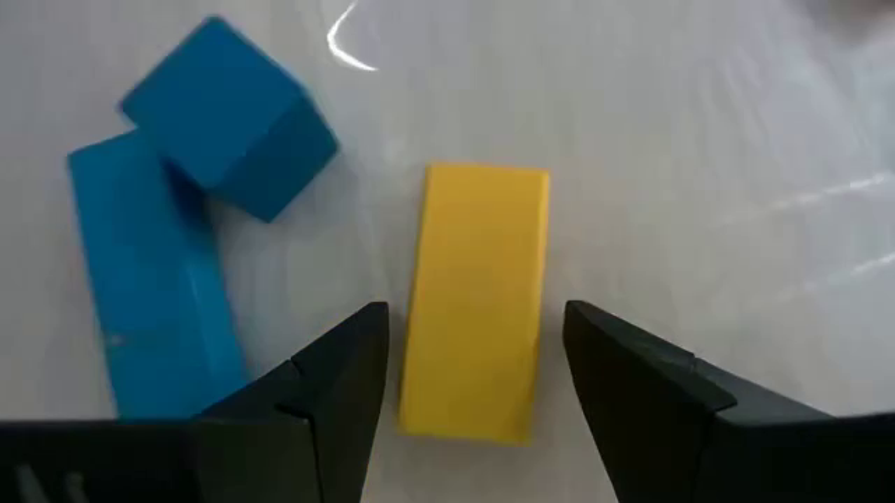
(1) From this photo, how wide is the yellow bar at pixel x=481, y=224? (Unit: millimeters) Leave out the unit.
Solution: 29
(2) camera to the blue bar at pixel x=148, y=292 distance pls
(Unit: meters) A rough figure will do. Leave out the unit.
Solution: 0.09
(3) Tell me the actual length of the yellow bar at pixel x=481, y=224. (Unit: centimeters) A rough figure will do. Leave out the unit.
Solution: 6
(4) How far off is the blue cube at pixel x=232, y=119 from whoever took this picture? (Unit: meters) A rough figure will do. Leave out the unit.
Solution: 0.09
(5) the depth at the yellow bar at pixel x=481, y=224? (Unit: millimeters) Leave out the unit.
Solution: 106
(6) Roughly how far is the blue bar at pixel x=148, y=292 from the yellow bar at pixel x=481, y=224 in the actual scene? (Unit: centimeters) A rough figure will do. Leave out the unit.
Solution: 7
